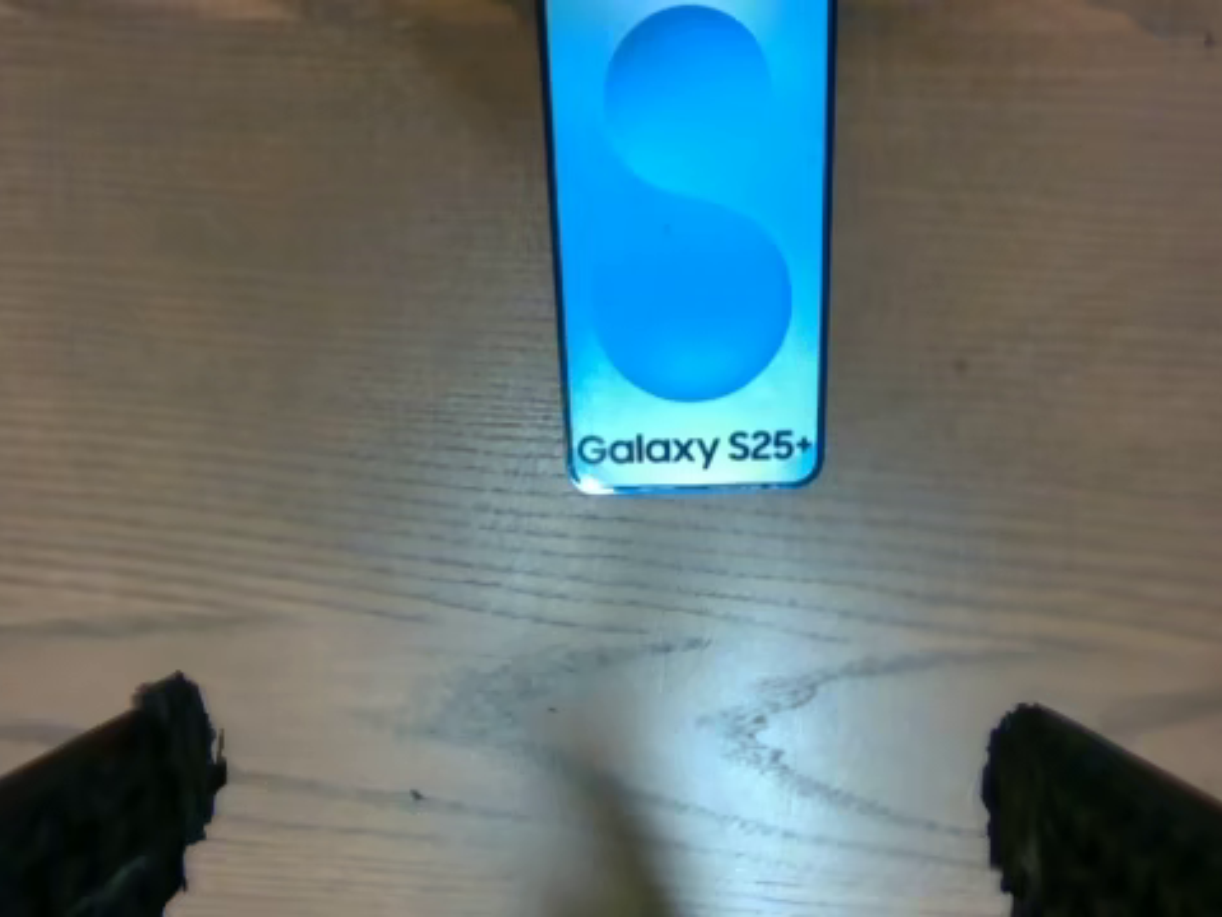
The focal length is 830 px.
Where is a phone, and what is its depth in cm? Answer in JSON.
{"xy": [686, 85], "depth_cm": 21.5}
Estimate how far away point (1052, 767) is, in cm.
8.5
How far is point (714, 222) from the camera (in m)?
0.23
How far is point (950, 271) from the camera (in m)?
0.23
